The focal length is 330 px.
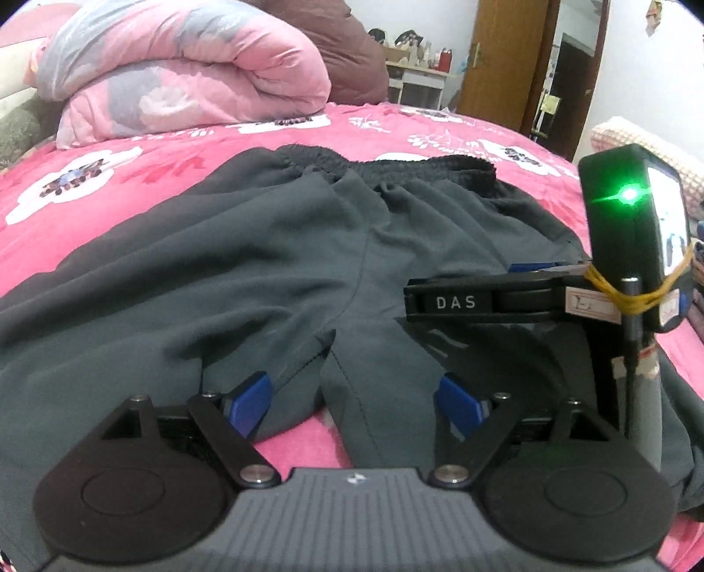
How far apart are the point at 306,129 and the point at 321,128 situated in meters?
0.036

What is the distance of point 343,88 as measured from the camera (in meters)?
0.888

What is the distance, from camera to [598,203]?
9.8cm

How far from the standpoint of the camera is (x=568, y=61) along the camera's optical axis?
1887mm

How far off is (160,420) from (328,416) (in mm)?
84

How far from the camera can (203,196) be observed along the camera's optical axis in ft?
0.919

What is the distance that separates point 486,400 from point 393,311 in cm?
10.6

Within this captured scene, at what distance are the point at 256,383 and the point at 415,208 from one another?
0.230 metres

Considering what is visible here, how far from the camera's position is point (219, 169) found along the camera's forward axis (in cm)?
32.4

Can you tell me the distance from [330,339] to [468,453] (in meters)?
0.113

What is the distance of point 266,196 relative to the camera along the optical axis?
0.815 feet

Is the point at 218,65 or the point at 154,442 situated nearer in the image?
the point at 154,442

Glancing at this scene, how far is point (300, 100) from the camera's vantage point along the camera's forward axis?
631mm

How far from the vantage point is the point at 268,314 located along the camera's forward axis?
7.08 inches

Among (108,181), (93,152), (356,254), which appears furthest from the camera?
(93,152)

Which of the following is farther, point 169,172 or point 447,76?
point 447,76

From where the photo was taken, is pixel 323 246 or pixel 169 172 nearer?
pixel 323 246

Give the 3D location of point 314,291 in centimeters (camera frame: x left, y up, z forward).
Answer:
(2.5, 0.6, 20.1)

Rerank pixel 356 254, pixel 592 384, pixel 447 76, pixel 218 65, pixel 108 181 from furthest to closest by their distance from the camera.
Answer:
pixel 447 76 > pixel 218 65 > pixel 108 181 > pixel 356 254 > pixel 592 384

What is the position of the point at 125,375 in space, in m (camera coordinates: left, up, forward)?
(0.113, -0.037, 0.129)

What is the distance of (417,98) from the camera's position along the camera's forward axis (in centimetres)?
190.5

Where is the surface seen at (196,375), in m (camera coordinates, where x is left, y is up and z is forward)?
(0.077, -0.036, 0.143)

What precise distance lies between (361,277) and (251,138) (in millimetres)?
433
